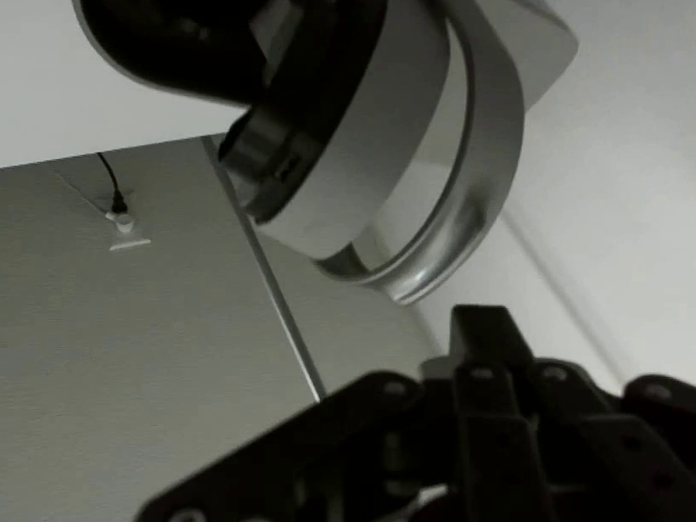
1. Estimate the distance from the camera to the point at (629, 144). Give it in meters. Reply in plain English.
The estimated depth of the point at (629, 144) from the camera is 0.638m.
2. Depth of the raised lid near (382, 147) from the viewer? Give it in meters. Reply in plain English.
Looking through the camera, the raised lid near (382, 147) is about 0.212m away.
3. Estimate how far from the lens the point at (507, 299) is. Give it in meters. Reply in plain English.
In camera coordinates, the point at (507, 299) has a depth of 0.883m.
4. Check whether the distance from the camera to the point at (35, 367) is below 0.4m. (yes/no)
No
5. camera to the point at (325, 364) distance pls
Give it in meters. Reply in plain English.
The image puts the point at (325, 364) at a depth of 1.040m.
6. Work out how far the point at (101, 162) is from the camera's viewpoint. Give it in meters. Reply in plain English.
Measured from the camera, the point at (101, 162) is 1.146m away.
